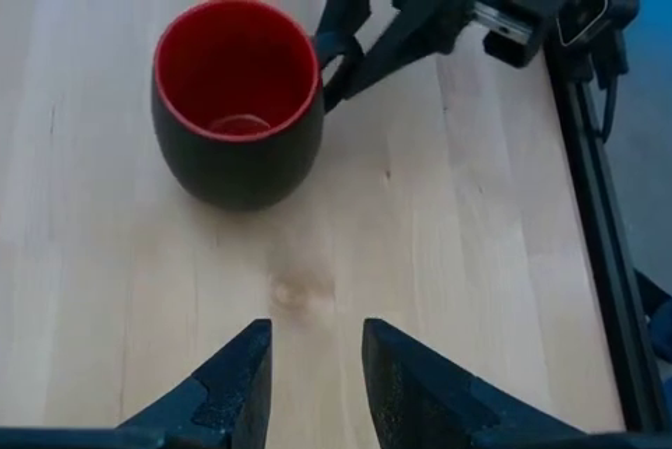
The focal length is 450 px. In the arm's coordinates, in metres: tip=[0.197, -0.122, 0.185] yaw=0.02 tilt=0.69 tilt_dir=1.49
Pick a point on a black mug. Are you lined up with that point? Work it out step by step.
Black mug: at (243, 102)
Spot straight below the gripper: (266, 385)
Error right in the picture ≈ -0.018 m
Error up in the picture ≈ 0.179 m
Picture right, in the arm's axes = (cos(yaw), sin(yaw)) = (cos(0.02), sin(0.02)) = (1.000, 0.020)
Picture up, in the arm's axes = (-sin(yaw), cos(yaw)) = (-0.020, 1.000)
Move = error right · picture right + error up · picture up = -0.018 · (1.000, 0.020) + 0.179 · (-0.020, 1.000) = (-0.022, 0.179) m
New position = tip + move = (0.197, -0.122) + (-0.022, 0.179) = (0.175, 0.057) m
Length of the move = √((-0.022)² + 0.179²) = 0.180 m
Lined up (within 0.02 m)? 0.180 ≥ 0.02, so no
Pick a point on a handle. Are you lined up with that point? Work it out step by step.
Handle: at (336, 44)
Spot straight below the gripper: (266, 385)
Error right in the picture ≈ 0.038 m
Error up in the picture ≈ 0.196 m
Picture right, in the arm's axes = (cos(yaw), sin(yaw)) = (cos(0.02), sin(0.02)) = (1.000, 0.020)
Picture up, in the arm's axes = (-sin(yaw), cos(yaw)) = (-0.020, 1.000)
Move = error right · picture right + error up · picture up = 0.038 · (1.000, 0.020) + 0.196 · (-0.020, 1.000) = (0.034, 0.197) m
New position = tip + move = (0.197, -0.122) + (0.034, 0.197) = (0.231, 0.075) m
Length of the move = √(0.034² + 0.197²) = 0.200 m
Lined up (within 0.02 m)? 0.200 ≥ 0.02, so no
